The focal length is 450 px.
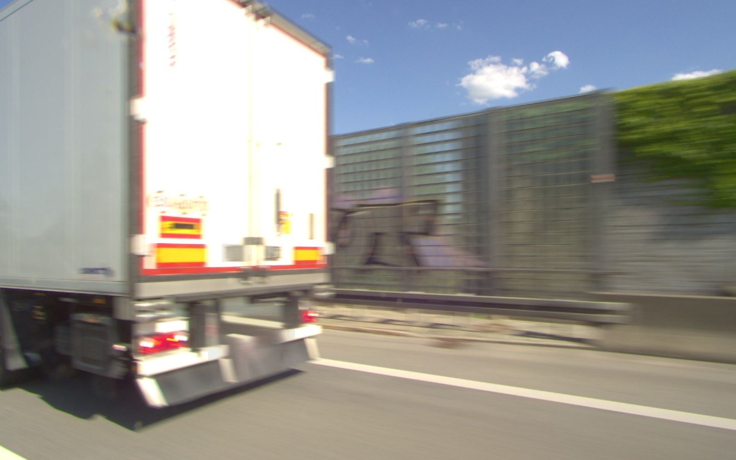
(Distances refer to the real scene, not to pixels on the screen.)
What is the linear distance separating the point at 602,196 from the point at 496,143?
2.23 metres

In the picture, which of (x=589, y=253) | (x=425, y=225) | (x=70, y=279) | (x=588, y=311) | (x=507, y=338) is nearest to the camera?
(x=70, y=279)

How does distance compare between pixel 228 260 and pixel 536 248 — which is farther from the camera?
pixel 536 248

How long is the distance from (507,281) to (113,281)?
7853mm

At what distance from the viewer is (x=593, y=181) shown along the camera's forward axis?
343 inches

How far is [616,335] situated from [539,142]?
12.8 ft

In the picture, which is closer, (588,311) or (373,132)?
(373,132)

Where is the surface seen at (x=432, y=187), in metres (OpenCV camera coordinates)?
(1.41, -0.90, 9.92)

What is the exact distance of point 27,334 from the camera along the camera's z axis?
4761 millimetres

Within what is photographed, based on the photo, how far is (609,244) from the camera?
8.10 metres

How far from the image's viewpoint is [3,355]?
16.9 feet

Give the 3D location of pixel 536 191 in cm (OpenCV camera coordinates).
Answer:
(331, -72, 885)

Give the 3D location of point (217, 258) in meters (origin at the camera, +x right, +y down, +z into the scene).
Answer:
(-1.12, 0.21, 3.36)

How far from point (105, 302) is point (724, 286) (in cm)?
946

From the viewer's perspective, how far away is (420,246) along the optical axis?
10074 millimetres

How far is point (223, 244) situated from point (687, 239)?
8.28 metres

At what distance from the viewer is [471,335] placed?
25.6 feet

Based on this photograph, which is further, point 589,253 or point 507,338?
point 589,253

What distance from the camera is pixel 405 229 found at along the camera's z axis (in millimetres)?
10259

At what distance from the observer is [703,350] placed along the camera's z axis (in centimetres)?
615

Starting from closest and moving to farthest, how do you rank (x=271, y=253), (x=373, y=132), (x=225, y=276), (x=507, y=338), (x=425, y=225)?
(x=225, y=276)
(x=271, y=253)
(x=373, y=132)
(x=507, y=338)
(x=425, y=225)

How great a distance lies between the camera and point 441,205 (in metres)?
9.87

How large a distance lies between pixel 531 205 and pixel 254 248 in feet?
24.2
